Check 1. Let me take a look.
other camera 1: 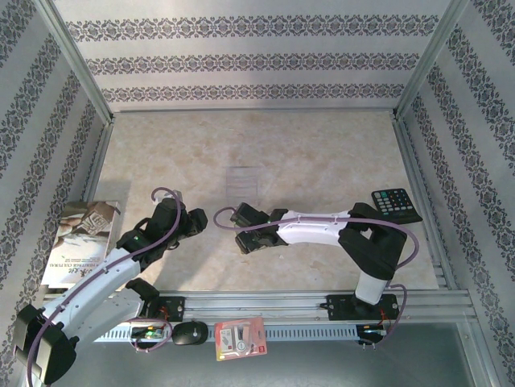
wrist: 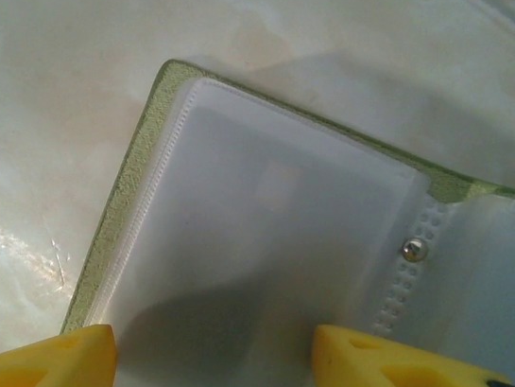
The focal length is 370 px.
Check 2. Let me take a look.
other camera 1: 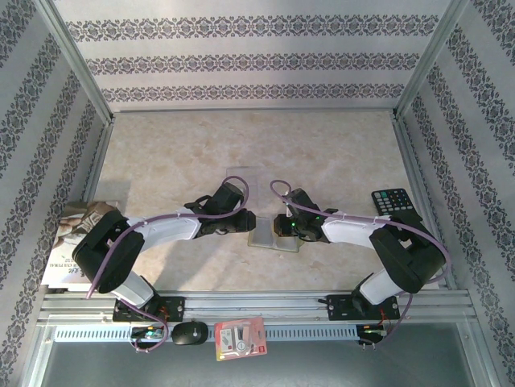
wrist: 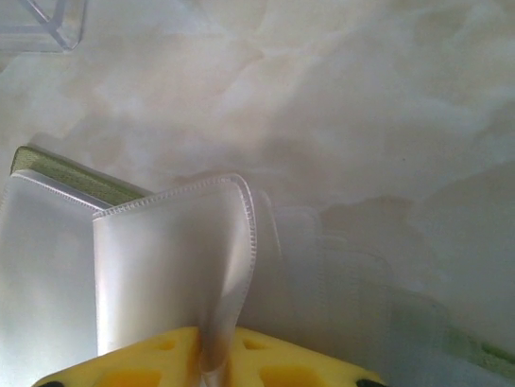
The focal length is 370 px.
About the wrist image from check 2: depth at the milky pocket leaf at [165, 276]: 10.1 cm
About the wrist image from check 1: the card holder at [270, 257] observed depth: 9.8 cm
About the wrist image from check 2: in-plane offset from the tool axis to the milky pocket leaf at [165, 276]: left: 1.3 cm / up: 1.1 cm
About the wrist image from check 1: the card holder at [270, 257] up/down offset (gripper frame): up: 1.7 cm
